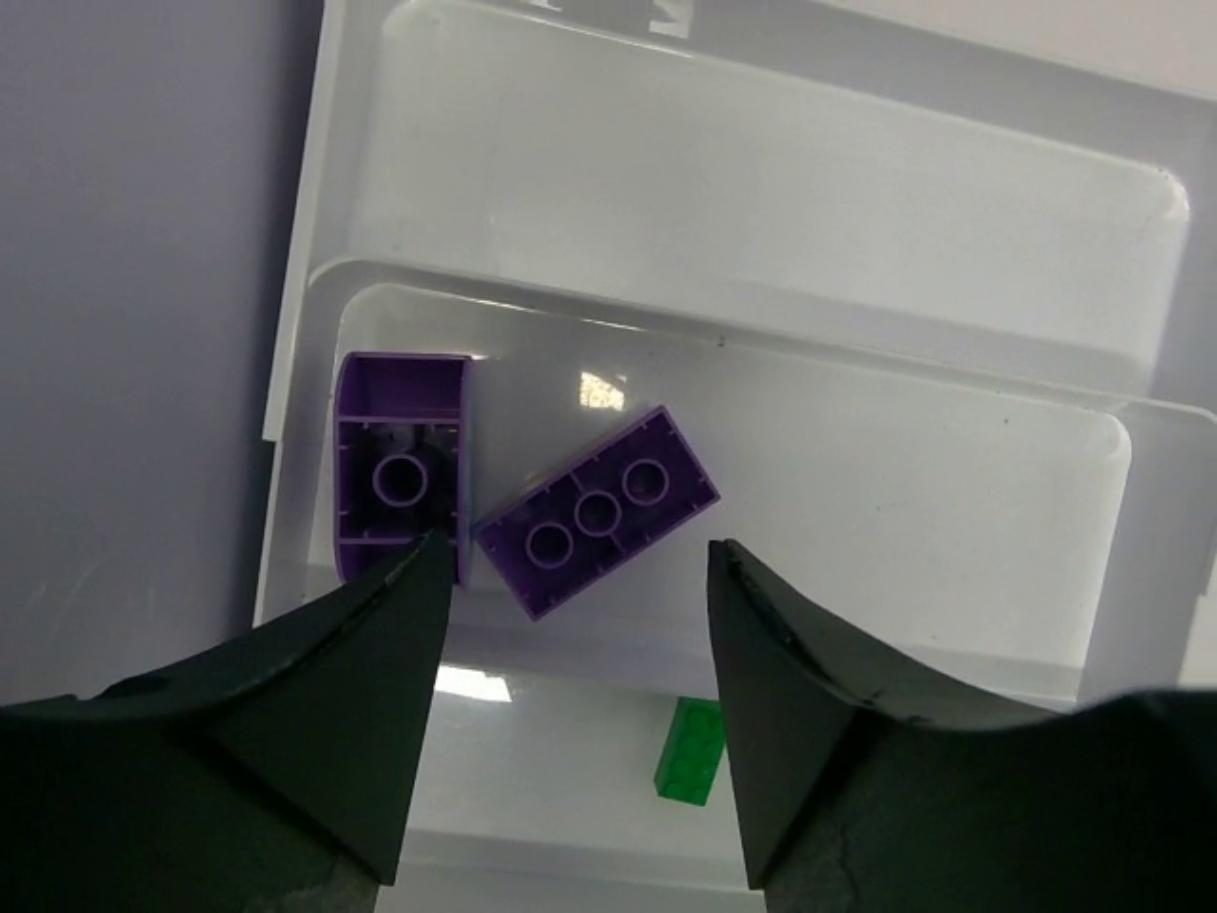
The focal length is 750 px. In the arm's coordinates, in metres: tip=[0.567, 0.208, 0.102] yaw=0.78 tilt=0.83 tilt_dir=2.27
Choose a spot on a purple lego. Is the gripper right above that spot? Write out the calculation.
Purple lego: at (584, 522)
Going straight down, the gripper lands at: (567, 512)
Offset right in the picture ≈ 0.006 m
Offset up in the picture ≈ -0.003 m
Picture right, in the arm's axes = (cos(yaw), sin(yaw)) = (cos(0.78), sin(0.78)) = (0.711, 0.703)
Picture up, in the arm's axes = (-sin(yaw), cos(yaw)) = (-0.703, 0.711)
Move = offset right · picture right + offset up · picture up = 0.006 · (0.711, 0.703) + (-0.003) · (-0.703, 0.711) = (0.006, 0.002) m
Goal = tip + move = (0.567, 0.208) + (0.006, 0.002) = (0.573, 0.210) m
Length of the move = √(0.006² + 0.002²) = 0.006 m
Lined up (within 0.02 m)? 0.006 < 0.02, so yes
